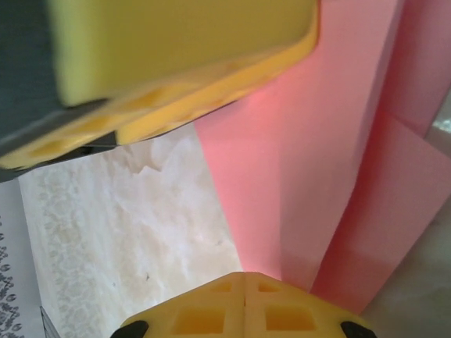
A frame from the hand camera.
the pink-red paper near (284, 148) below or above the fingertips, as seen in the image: above
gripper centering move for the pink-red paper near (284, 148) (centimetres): right 1.2, up 3.8
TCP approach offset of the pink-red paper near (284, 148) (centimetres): 2.0
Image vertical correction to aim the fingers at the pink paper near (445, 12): up
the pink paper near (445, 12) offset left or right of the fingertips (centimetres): right 3.9
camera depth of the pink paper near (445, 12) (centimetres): 6.0
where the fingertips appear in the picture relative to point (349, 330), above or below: above
